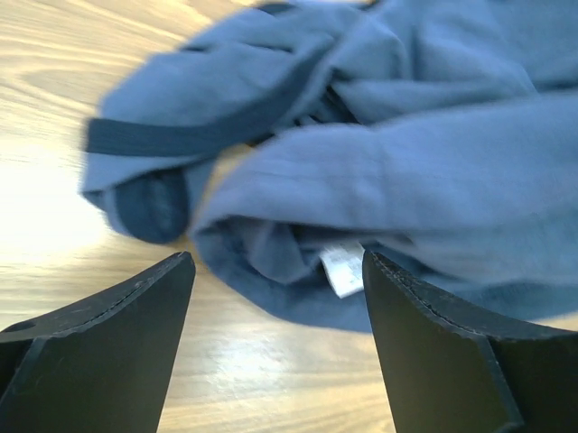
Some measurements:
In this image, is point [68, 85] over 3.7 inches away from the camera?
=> Yep
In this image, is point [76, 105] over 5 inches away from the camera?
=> Yep
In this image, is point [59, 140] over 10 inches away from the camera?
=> Nope
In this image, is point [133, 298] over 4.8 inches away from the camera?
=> Nope
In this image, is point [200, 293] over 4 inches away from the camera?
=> Yep
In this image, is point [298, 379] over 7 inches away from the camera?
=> Yep
